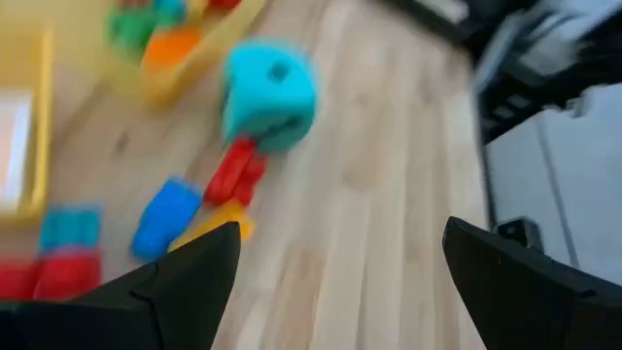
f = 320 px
[request] The translucent yellow bin seen at column 76, row 16: how far above or below the gripper axis, as the wrist camera sees it?
[reply] 0.103 m up in the wrist view.
[request] How far do I shift left or right to line up with the translucent yellow bin seen at column 76, row 16?
[reply] 0.256 m to the left, roughly.
[request] What forward distance along the gripper's pointing direction separates the fingertips from the translucent yellow bin seen at column 76, row 16?
[reply] About 0.261 m, forward only.
